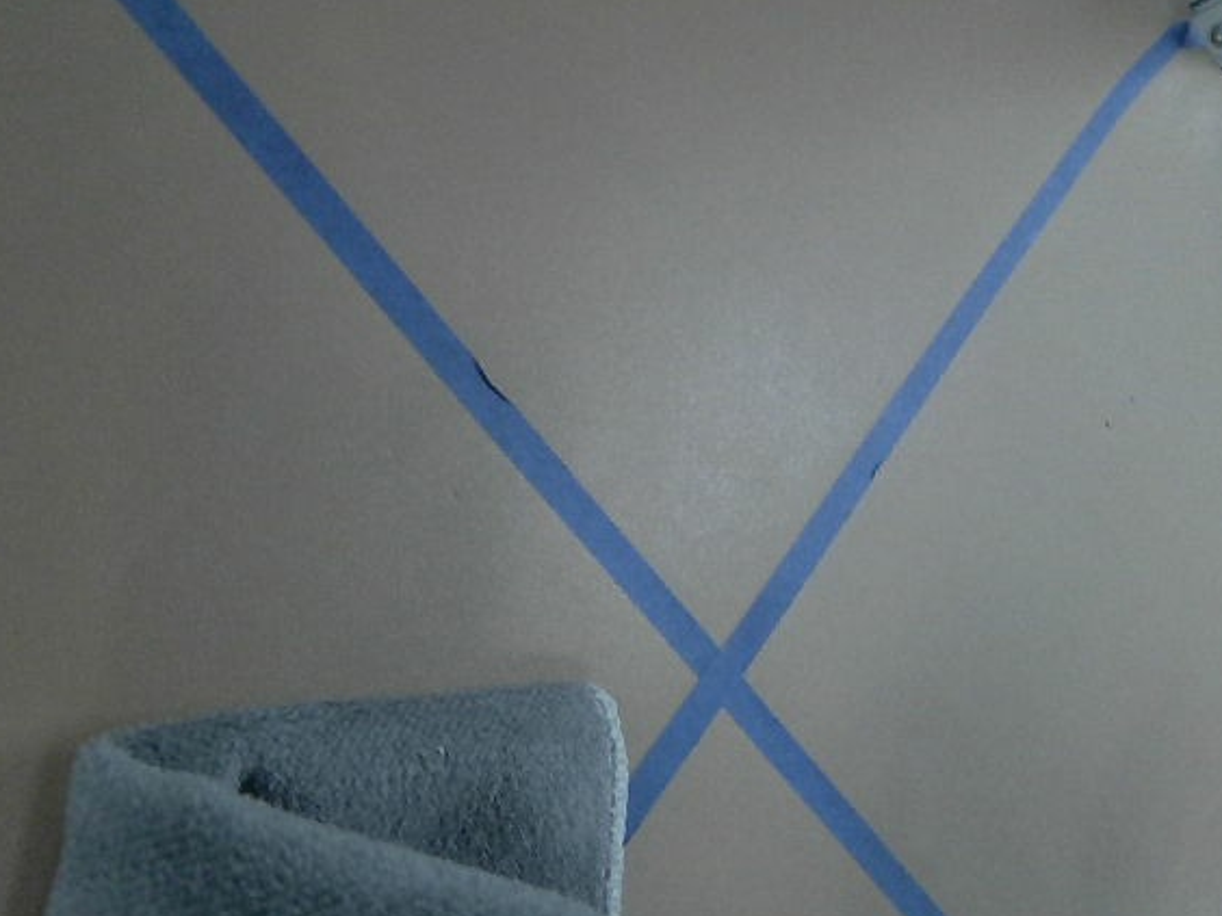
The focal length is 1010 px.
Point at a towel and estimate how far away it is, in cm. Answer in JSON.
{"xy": [339, 865], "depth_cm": 16.8}
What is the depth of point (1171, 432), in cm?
38.7
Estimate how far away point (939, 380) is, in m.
0.320
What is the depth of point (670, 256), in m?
0.269
